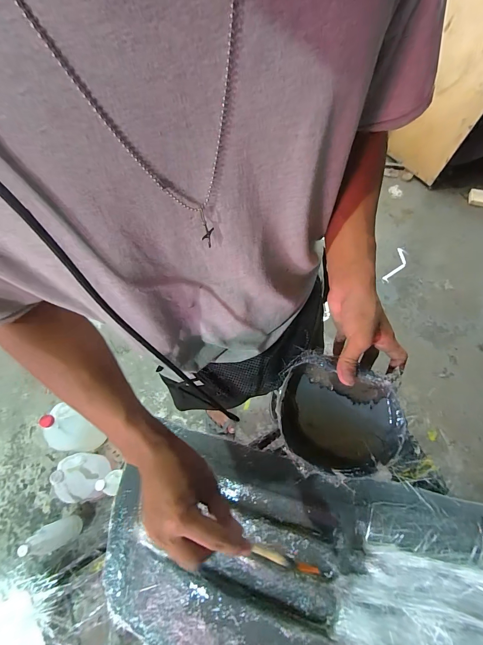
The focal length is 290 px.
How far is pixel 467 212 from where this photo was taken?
1.621m

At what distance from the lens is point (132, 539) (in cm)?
42.5

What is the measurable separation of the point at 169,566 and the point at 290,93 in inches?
21.05

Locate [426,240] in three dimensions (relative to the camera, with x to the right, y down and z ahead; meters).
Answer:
(1.025, -0.455, 1.625)

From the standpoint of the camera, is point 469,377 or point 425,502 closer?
point 425,502

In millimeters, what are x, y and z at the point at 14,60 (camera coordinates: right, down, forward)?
(-100, -115, 129)

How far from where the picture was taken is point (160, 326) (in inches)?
12.42

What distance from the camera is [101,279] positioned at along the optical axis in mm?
233

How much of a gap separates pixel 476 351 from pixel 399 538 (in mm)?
1249

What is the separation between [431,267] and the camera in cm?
154.7

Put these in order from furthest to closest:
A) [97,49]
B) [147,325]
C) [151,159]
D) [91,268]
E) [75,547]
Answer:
[75,547] → [147,325] → [91,268] → [151,159] → [97,49]

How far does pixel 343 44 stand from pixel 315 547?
503mm

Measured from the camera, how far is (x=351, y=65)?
0.598 feet

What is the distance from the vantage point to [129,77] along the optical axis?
14.5 cm

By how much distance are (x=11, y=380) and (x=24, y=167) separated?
4.935 ft

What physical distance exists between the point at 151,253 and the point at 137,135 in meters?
0.089

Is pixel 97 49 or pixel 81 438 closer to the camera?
pixel 97 49

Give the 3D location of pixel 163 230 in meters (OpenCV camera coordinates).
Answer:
(-0.060, -0.072, 0.228)

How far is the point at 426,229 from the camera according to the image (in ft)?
5.413

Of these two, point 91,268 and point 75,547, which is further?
point 75,547

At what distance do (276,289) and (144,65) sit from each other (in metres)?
0.245

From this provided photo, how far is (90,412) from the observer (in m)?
0.326

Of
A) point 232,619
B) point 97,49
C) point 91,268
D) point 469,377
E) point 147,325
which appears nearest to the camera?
point 97,49
